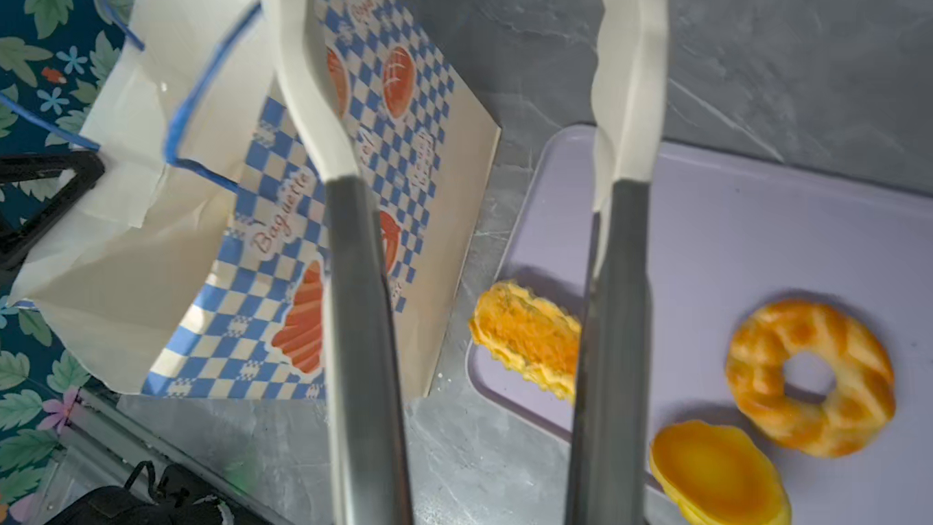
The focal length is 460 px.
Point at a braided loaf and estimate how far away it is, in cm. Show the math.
Pixel: (526, 345)
Endpoints: (513, 371), (554, 303)
Apparent span = √((554 - 513)² + (371 - 303)²) = 79 px
True span ≈ 6.4 cm
Distance = focal length × true span / apparent span = 460 × 6.4 / 79 = 37.3 cm
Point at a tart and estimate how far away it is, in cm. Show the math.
Pixel: (718, 481)
Endpoints: (685, 518), (759, 450)
Apparent span = √((759 - 685)² + (518 - 450)²) = 100 px
True span ≈ 6.6 cm
Distance = focal length × true span / apparent span = 460 × 6.6 / 100 = 30.4 cm
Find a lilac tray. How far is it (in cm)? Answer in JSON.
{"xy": [867, 230], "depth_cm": 36.4}
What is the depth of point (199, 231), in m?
0.38
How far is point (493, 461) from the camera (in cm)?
42.0
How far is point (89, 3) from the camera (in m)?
0.57
